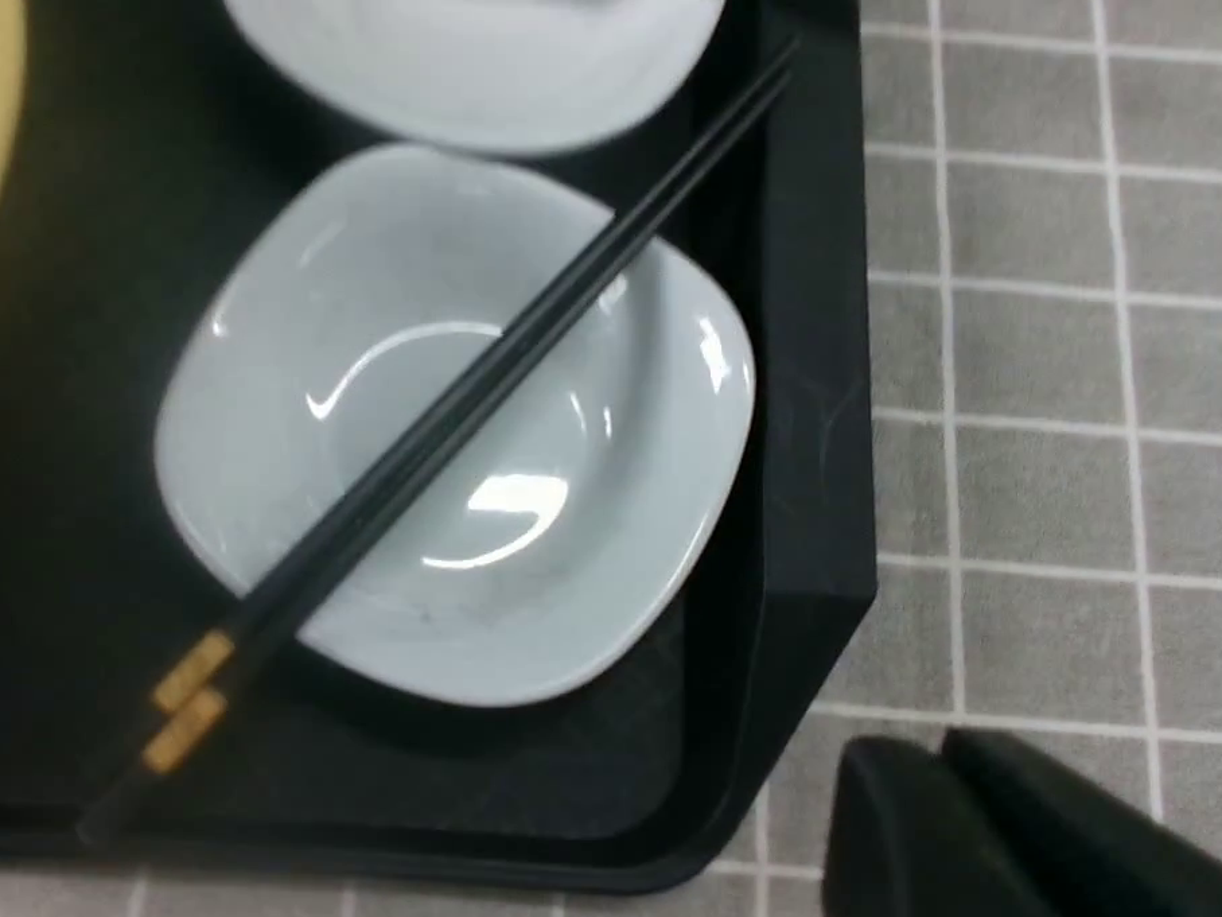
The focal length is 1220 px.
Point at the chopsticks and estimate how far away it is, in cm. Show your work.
Position in the image: (463, 403)
Opposite edges: (76, 828), (743, 85)
Size in the image = sqrt((743 - 76)^2 + (828 - 85)^2) = 998 px
Actual size ≈ 22.6 cm
Depth = focal length * actual size / size in the image = 1220 * 22.6 / 998 = 27.6 cm
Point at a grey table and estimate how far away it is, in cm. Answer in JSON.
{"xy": [1082, 471], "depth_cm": 30.6}
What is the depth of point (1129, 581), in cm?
29.9
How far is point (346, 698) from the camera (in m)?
0.287
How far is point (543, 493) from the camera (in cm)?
29.2
